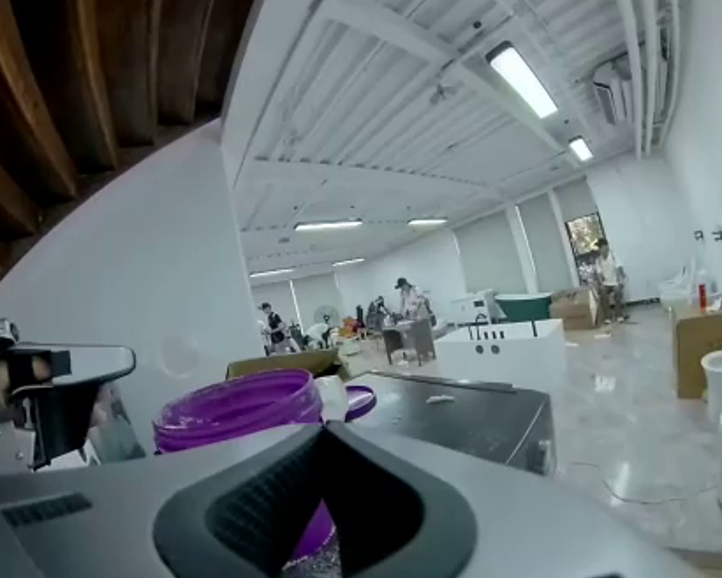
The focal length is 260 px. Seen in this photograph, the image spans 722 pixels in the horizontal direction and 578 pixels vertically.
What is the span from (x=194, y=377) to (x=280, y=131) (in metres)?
2.06

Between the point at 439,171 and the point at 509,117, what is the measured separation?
4.202ft

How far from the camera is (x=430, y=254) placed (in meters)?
5.08

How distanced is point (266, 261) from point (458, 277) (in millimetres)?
3495

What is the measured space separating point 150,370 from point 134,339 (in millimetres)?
190

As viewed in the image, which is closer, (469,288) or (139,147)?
(139,147)

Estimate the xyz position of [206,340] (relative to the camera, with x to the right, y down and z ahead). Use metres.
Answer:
(-0.875, 0.298, 1.346)

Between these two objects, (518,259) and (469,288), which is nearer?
(518,259)

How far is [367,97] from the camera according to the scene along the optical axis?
192.0cm

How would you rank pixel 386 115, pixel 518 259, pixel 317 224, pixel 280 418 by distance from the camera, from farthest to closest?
1. pixel 518 259
2. pixel 317 224
3. pixel 386 115
4. pixel 280 418

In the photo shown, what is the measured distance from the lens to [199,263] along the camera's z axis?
4.562 ft

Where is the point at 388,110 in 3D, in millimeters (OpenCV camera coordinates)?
(273, -1597, 2140)

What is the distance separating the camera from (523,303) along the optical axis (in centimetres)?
469.3

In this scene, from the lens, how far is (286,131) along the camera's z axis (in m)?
2.05

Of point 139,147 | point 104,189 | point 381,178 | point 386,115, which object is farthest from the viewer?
point 381,178

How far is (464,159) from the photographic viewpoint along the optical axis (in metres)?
3.40

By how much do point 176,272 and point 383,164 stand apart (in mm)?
2712

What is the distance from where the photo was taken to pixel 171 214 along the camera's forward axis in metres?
1.31

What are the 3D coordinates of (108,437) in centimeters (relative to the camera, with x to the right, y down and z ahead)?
(-91.3, 55.3, 63.9)

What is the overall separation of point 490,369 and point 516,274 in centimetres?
262.4

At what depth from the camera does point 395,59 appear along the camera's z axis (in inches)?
61.63

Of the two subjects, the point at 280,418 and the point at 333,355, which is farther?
the point at 333,355

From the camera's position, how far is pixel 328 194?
3.55 metres
